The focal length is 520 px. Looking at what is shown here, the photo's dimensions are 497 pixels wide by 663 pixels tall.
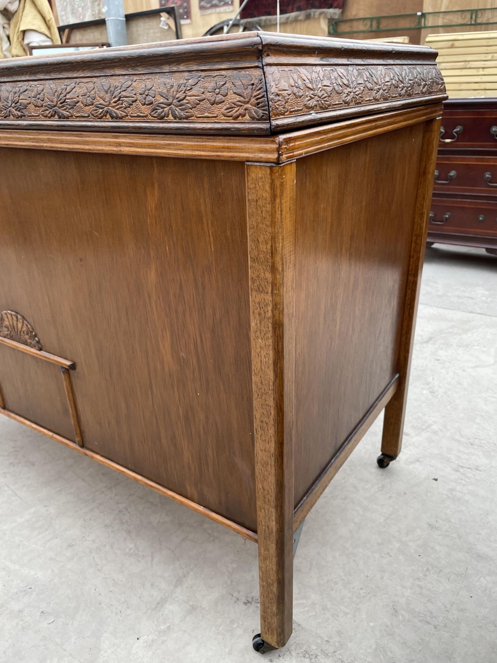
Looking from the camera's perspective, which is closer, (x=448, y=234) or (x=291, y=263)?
(x=291, y=263)

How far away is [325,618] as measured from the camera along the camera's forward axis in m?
1.09

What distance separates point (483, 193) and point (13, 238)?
8.51 ft

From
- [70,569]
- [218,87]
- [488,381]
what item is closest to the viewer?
[218,87]

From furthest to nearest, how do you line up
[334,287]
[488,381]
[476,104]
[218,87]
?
[476,104]
[488,381]
[334,287]
[218,87]

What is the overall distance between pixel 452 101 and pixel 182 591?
106 inches

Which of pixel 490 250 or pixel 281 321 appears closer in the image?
pixel 281 321

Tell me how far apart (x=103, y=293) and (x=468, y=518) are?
1079 mm

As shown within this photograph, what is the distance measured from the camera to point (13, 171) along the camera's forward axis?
99cm

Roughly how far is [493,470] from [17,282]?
1373mm

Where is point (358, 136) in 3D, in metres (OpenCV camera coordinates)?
(0.17, -0.30, 0.79)

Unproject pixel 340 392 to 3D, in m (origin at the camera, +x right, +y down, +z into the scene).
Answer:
(0.19, 0.13, 1.08)

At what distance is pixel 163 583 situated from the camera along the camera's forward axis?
118cm

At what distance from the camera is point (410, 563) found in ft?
4.01

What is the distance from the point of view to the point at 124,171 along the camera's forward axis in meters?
0.81

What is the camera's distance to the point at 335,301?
37.3 inches

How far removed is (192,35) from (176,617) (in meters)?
3.54

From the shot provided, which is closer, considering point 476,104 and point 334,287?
point 334,287

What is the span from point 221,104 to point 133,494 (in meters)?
1.15

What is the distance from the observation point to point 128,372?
1.03 meters

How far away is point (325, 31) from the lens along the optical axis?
3176mm

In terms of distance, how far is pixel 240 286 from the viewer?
0.76 metres

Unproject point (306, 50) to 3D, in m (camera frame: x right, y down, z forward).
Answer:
(0.07, -0.36, 0.66)
